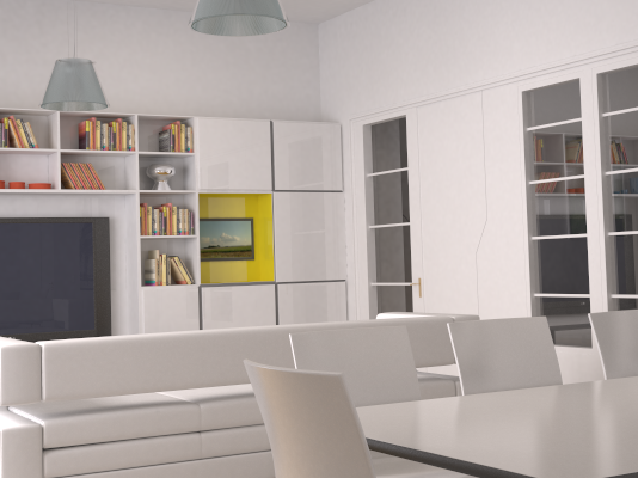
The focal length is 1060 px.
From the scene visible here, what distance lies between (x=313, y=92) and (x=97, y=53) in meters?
2.17

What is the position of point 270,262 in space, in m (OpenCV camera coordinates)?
(-0.44, 0.21, 9.60)

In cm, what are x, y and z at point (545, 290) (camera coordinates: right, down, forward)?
(162, 37, 761)

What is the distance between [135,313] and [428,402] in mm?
5984

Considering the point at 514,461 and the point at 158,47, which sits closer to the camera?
the point at 514,461

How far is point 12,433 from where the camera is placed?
4.59 meters

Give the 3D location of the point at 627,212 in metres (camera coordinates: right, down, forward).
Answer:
(2.02, -0.18, 6.91)

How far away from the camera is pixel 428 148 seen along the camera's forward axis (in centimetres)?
875

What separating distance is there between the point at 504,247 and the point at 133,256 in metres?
3.16

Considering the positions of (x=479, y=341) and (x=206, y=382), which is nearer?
(x=479, y=341)

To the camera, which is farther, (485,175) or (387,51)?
(387,51)

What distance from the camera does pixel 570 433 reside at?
8.63 feet

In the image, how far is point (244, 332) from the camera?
16.9 feet

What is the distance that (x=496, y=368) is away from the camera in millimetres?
3978

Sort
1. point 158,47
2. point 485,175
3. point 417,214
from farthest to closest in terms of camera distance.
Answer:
point 158,47 → point 417,214 → point 485,175

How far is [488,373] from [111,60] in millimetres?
6190

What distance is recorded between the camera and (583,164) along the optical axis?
285 inches

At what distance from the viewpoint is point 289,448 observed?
253 cm

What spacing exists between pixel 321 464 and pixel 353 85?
7.60 meters

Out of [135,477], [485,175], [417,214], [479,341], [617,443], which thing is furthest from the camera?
[417,214]

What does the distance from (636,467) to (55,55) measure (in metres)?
7.68

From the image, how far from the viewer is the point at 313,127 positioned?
978 cm

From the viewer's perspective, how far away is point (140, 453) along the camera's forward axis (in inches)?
192
